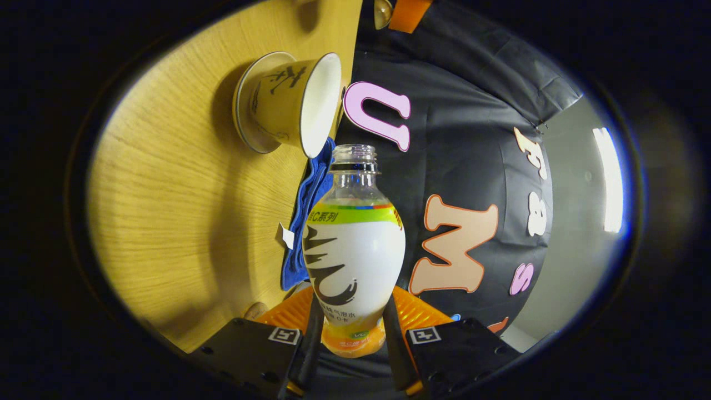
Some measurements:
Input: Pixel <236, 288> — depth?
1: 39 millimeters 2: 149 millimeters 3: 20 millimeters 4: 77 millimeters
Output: 2
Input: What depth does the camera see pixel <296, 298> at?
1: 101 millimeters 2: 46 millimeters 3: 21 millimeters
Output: 1
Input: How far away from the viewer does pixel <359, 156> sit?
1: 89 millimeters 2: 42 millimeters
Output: 1
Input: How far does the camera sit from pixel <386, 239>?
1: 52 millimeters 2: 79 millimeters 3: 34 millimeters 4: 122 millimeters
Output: 2
